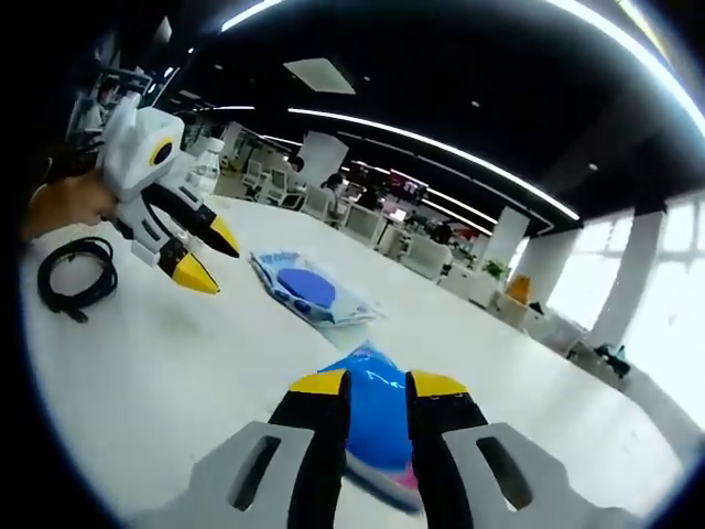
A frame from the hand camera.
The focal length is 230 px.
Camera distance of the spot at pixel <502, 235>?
491.1 centimetres.
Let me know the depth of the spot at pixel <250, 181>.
Close to 430.3 centimetres.
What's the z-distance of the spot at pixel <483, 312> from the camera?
88.7 centimetres.
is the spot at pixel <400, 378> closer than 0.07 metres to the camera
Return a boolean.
False
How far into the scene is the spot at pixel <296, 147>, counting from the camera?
Roughly 488.0 centimetres.
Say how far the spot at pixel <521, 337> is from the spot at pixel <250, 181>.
I get 527.5 centimetres.
